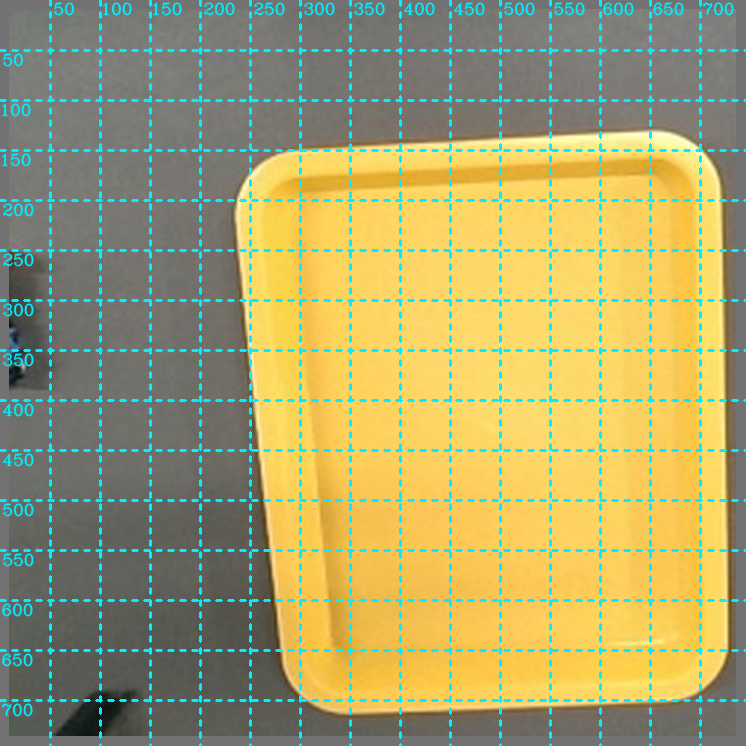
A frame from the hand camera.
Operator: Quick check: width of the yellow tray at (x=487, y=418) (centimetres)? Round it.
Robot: 27
